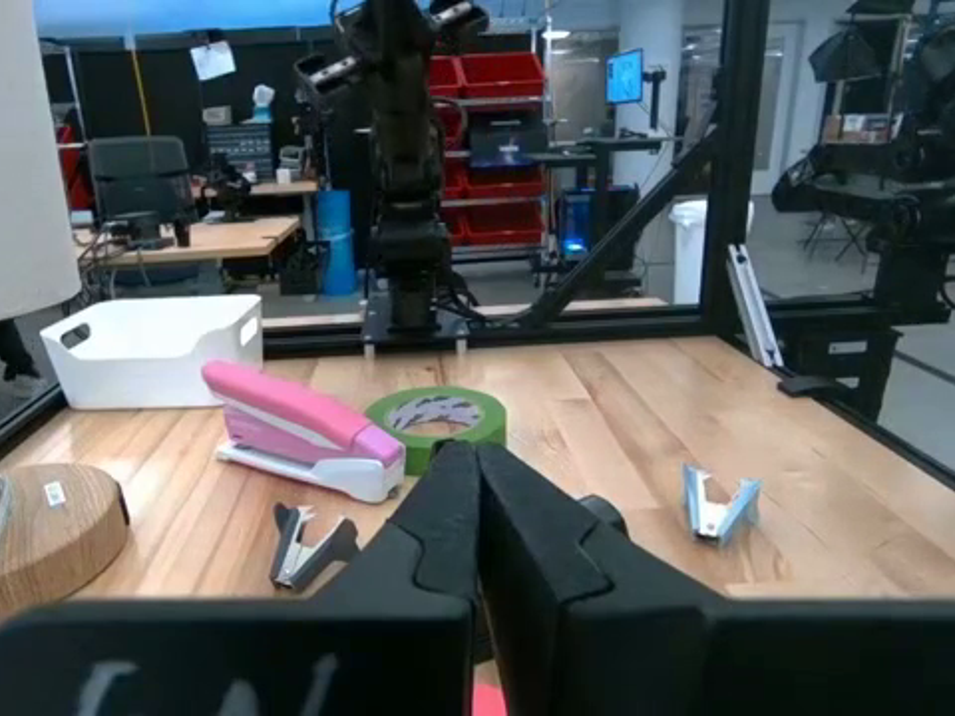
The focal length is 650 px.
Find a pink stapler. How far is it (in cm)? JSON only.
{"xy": [305, 438], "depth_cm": 47.3}
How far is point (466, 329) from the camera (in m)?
0.769
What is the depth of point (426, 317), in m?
0.760
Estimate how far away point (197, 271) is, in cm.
210.4
